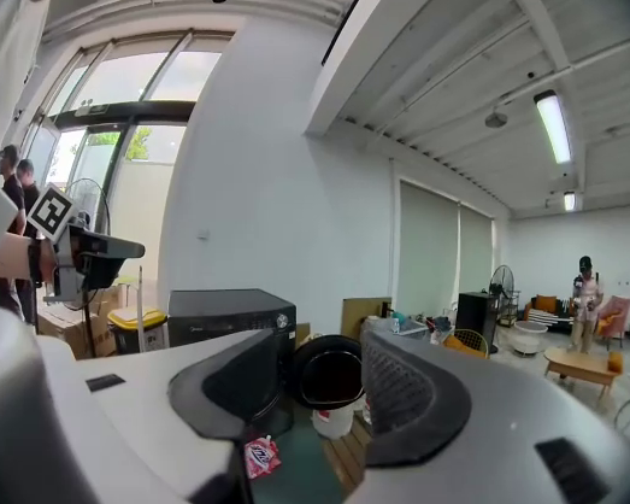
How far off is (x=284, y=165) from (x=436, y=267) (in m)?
2.66

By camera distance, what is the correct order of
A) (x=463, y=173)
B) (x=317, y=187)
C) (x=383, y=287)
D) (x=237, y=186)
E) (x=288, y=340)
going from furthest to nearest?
1. (x=463, y=173)
2. (x=383, y=287)
3. (x=317, y=187)
4. (x=237, y=186)
5. (x=288, y=340)

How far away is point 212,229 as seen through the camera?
144.1 centimetres

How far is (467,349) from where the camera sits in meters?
1.34

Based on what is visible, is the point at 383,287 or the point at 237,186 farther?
the point at 383,287

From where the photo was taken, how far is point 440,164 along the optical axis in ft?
7.38

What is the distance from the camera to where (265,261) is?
1587 millimetres

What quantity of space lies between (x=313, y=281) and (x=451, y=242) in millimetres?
2614

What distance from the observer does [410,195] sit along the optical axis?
2.38 m

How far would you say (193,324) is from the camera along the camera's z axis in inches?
23.55

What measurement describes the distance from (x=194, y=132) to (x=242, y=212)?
0.97 meters

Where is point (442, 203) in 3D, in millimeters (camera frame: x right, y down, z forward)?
(2185, -808, 2657)

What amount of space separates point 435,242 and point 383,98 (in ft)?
7.23

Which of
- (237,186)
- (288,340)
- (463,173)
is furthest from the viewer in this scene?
(463,173)

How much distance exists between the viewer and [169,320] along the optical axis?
557 millimetres

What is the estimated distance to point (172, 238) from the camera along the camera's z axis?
1328 mm

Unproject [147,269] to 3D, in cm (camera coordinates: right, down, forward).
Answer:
(-173.4, 20.7, 148.8)

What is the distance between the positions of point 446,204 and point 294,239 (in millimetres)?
2768

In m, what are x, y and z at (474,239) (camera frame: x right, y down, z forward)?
(3.269, -0.215, 3.025)

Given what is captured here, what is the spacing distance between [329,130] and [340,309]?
188.5cm

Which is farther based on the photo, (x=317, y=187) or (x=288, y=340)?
(x=317, y=187)

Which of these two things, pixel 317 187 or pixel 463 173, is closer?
pixel 317 187

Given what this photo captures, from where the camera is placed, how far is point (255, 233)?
1.56m
